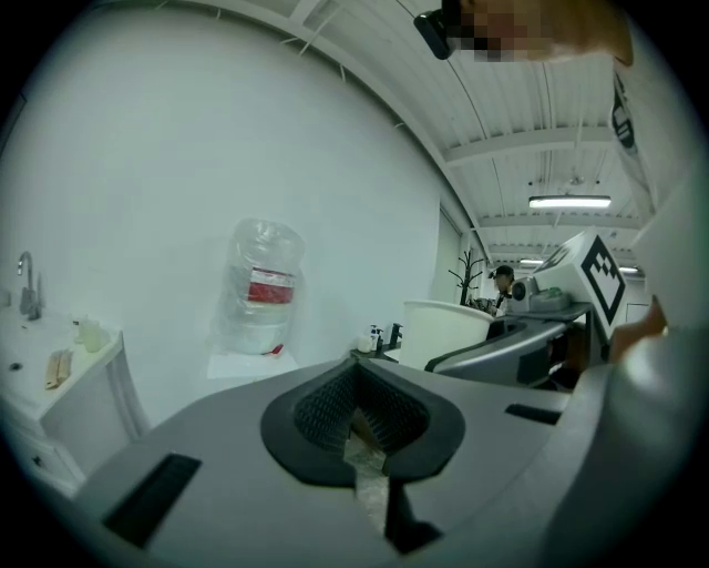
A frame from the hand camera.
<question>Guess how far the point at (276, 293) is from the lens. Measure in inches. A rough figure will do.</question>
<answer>The depth is 19in.</answer>
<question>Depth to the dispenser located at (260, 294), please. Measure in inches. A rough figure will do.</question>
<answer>18in.</answer>
